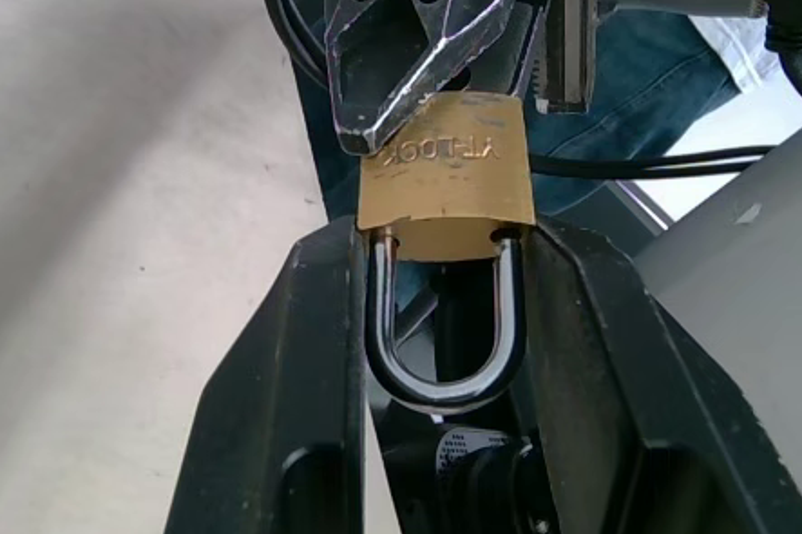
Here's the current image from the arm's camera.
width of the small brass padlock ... 2.3 cm.
